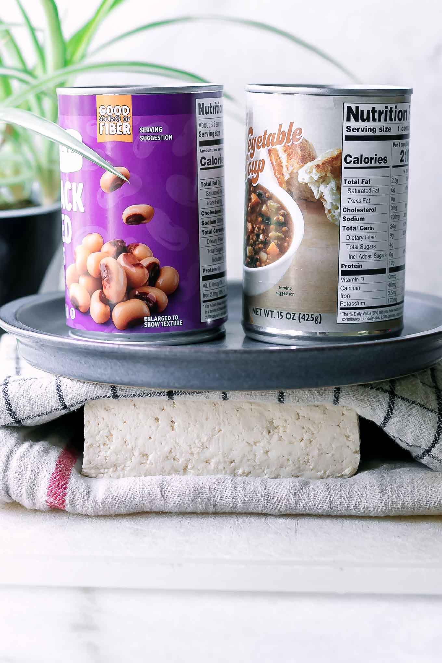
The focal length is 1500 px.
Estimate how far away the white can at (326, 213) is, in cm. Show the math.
Endpoints: (329, 86), (324, 340)
True span ≈ 11.4 cm
Span in pixels = √((329 − 324)² + (340 − 86)²) = 254 px
Distance from the camera = focal length × true span ÷ span in pixels = 1500 × 11.4 ÷ 254 = 67.3 cm
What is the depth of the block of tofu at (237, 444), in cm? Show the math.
Endpoints: (83, 437), (359, 440)
True span ≈ 12.5 cm
Span in pixels = √((359 − 83)² + (440 − 437)²) = 276 px
Distance from the camera = focal length × true span ÷ span in pixels = 1500 × 12.5 ÷ 276 = 67.9 cm
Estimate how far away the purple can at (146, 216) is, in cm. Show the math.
Endpoints: (141, 86), (146, 344)
True span ≈ 11.6 cm
Span in pixels = √((146 − 141)² + (344 − 86)²) = 258 px
Distance from the camera = focal length × true span ÷ span in pixels = 1500 × 11.6 ÷ 258 = 67.4 cm
